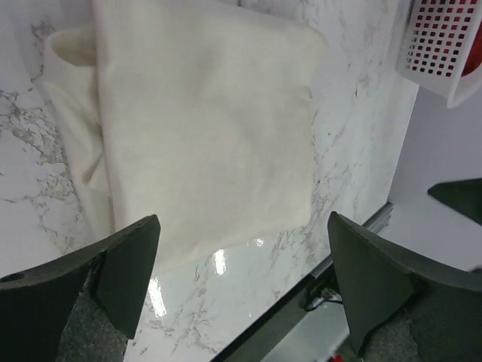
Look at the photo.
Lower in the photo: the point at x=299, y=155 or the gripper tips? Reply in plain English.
In the photo, the gripper tips appear lower than the point at x=299, y=155.
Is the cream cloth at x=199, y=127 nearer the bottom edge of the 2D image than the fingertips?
No.
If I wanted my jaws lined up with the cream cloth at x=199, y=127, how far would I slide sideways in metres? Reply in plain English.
That's 0.034m to the left.
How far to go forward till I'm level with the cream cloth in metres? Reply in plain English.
About 0.099m.
